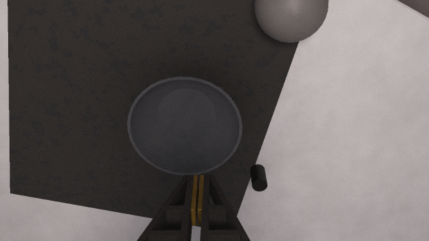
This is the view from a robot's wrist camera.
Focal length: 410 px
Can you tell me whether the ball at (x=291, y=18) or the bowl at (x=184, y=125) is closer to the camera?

ball

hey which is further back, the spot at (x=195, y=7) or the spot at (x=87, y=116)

spot at (x=87, y=116)

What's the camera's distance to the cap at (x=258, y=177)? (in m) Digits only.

0.478

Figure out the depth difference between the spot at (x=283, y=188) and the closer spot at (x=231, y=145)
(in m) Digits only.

0.068

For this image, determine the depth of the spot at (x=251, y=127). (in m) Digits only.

0.475

